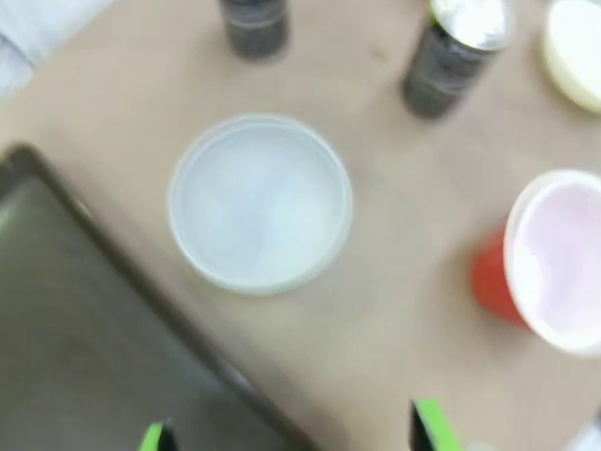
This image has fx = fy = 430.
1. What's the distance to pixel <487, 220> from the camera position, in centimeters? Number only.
32.6
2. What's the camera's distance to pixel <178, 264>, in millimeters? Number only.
291
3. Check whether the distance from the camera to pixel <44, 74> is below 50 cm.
Yep.
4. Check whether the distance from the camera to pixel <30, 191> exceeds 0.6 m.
Nope.
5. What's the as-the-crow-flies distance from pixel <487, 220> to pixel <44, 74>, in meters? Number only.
0.385
